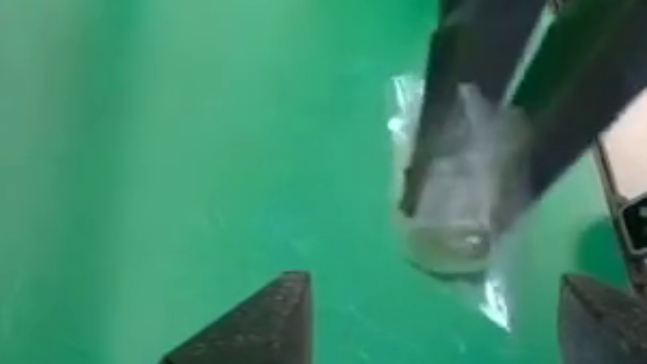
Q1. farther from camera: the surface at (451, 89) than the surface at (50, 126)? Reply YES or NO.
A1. NO

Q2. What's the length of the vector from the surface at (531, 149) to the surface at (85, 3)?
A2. Around 366 mm

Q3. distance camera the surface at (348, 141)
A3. Around 472 mm

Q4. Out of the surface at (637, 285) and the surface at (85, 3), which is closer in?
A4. The surface at (85, 3)

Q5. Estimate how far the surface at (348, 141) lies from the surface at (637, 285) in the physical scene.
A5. Around 271 mm

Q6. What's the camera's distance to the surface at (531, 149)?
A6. Around 119 mm

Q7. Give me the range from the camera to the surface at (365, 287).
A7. Around 426 mm

